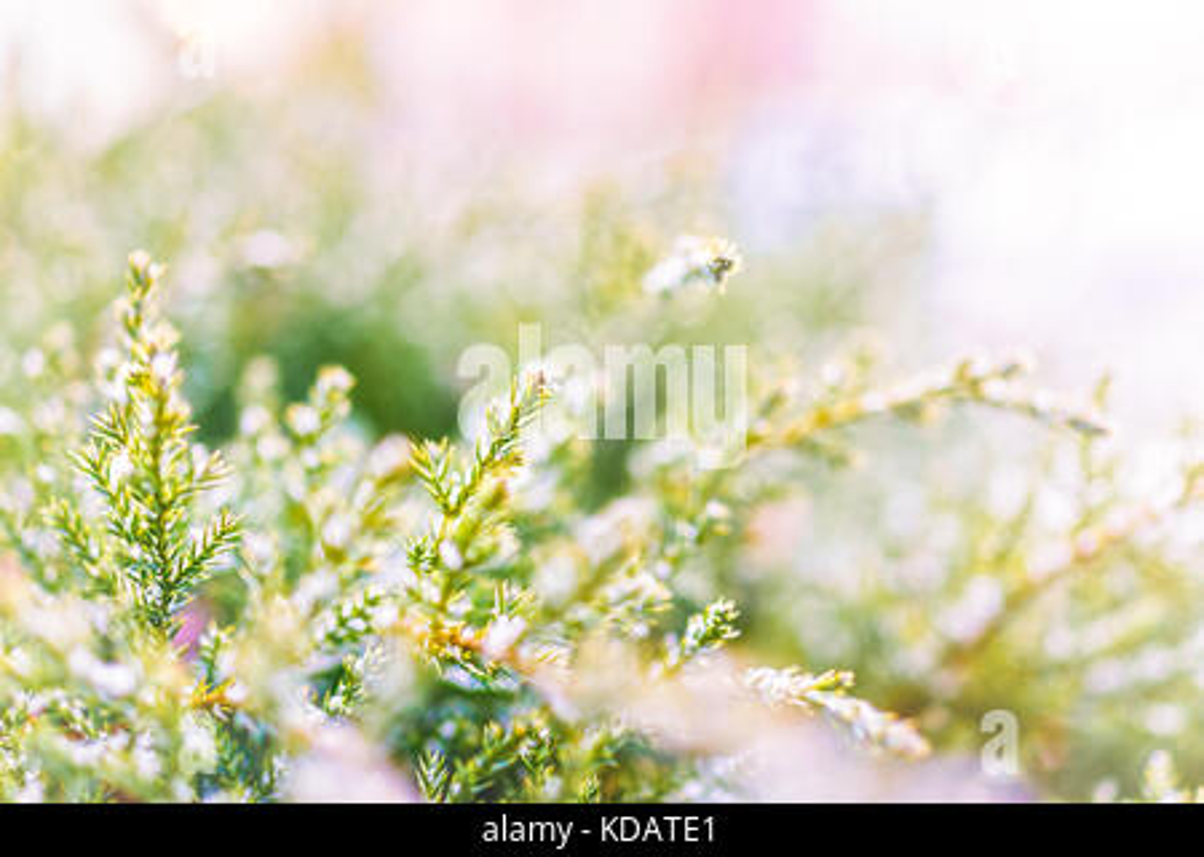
the sprig of foliage at (x=151, y=470) measured width (inches): 1
distance camera to the sprig of foliage at (x=151, y=470) (inches): 7
